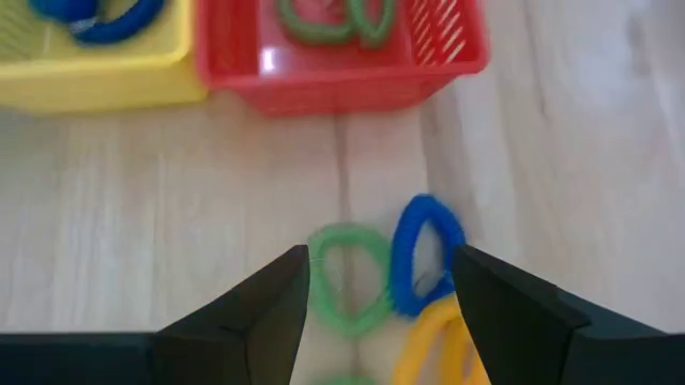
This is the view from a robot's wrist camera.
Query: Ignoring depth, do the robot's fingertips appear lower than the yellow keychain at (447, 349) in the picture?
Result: No.
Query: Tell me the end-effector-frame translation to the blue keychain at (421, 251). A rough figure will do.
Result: Right: 3 cm, then down: 3 cm, then forward: 6 cm.
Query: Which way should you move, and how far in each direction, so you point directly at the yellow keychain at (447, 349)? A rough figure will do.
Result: Right: 4 cm, then down: 7 cm.
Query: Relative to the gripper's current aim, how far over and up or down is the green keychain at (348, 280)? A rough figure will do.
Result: Left: 1 cm, then down: 5 cm.
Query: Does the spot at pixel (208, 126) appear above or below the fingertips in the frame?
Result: Above.
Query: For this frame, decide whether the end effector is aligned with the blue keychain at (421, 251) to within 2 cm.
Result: No.
